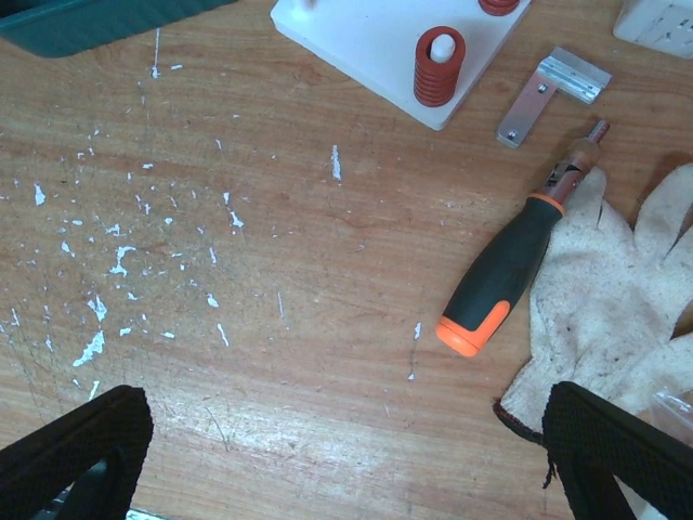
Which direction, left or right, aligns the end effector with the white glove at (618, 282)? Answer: right
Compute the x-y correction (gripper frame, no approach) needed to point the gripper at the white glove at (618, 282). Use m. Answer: 0.185 m to the right, then 0.071 m down
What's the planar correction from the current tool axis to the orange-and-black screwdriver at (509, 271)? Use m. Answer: 0.103 m to the right, then 0.057 m down
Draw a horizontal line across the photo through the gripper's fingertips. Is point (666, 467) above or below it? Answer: below
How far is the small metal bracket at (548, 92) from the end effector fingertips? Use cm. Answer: 29.3 cm
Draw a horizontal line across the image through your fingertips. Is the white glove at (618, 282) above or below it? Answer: above
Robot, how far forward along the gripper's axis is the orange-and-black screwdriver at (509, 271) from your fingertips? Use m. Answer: 0.169 m
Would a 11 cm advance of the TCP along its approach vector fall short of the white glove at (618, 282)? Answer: yep
